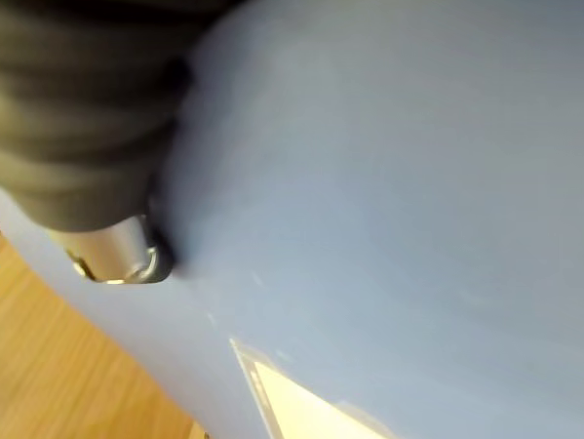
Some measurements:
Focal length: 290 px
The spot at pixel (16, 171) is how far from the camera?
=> roughly 2.5 inches
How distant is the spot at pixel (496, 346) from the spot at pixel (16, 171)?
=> roughly 4.6 inches
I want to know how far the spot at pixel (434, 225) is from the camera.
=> roughly 2.5 inches
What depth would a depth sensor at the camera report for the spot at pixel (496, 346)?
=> roughly 2.8 inches
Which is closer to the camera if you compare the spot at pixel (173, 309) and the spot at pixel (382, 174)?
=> the spot at pixel (382, 174)
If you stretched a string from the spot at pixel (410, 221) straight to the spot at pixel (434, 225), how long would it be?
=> roughly 0.2 inches
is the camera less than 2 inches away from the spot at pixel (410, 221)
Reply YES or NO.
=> NO
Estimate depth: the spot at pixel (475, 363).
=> roughly 3.0 inches
